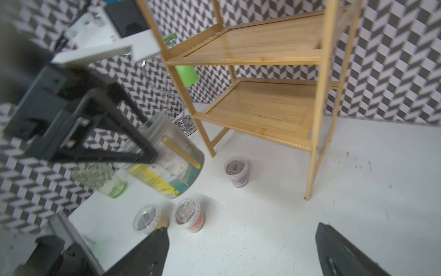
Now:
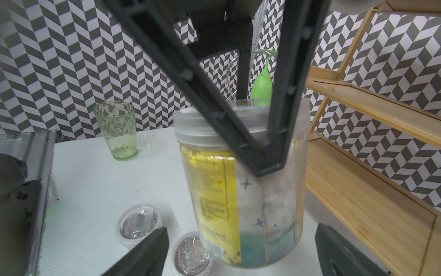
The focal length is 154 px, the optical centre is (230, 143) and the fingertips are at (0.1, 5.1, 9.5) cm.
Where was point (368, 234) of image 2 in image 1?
[266, 131]
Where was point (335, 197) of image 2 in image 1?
[248, 121]
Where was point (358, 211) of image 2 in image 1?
[263, 119]
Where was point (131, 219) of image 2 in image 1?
[140, 220]
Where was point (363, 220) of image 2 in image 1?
[265, 123]
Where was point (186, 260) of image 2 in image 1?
[183, 217]
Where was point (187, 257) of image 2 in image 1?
[183, 215]
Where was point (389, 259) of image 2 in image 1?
[279, 137]
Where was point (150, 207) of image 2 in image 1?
[149, 206]
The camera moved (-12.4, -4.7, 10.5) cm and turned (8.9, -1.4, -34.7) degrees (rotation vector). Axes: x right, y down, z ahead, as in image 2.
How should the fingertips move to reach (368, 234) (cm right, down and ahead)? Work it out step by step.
Match in image 1: (266, 131)
Lens distortion: small
Without the rotation = (266, 131) rotated by (-8.9, 1.4, 34.7) degrees = (264, 178)
Shift in x = 264 − 368 = -104 px
Pixels from centre = 264 − 230 = 34 px
Depth = (focal length × move right − pixels from centre × move ahead) ÷ shift = (154 × (-12.4) − 34 × 10.5) ÷ (-104) = (-1909.6 − 357) ÷ (-104) = -2266.6 ÷ (-104) = 21.8 cm
Right of the camera ≈ 19.5 cm
Down from the camera ≈ 12.0 cm
Offset = (right, down, depth) − fingertips = (19.5, 12.0, 21.8) − (0.1, 5.1, 9.5) = (19.4, 6.9, 12.3) cm
Between the fingers? no
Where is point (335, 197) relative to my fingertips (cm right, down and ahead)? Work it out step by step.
Match in image 1: (248, 121)
Lens distortion: small
Without the rotation = (248, 121) rotated by (-8.9, 1.4, 34.7) degrees = (254, 159)
Shift in x = 254 − 335 = -81 px
Pixels from centre = 254 − 230 = 24 px
Depth = (focal length × move right − pixels from centre × move ahead) ÷ shift = (154 × (-12.4) − 24 × 10.5) ÷ (-81) = (-1909.6 − 252) ÷ (-81) = -2161.6 ÷ (-81) = 26.7 cm
Right of the camera ≈ 18.1 cm
Down from the camera ≈ 8.7 cm
Offset = (right, down, depth) − fingertips = (18.1, 8.7, 26.7) − (0.1, 5.1, 9.5) = (18.0, 3.6, 17.2) cm
Between the fingers? no
